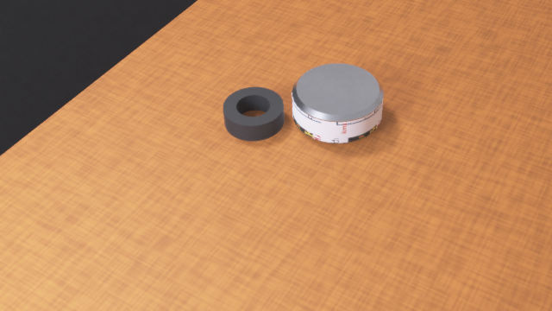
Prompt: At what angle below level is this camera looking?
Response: 44 deg.

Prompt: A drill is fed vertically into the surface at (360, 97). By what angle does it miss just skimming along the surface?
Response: 90 deg.

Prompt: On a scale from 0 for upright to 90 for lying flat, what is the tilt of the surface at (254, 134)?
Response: 0 deg.

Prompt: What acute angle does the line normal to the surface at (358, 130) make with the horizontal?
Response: 0 deg.

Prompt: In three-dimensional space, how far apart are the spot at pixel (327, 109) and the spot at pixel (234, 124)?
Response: 3 in.

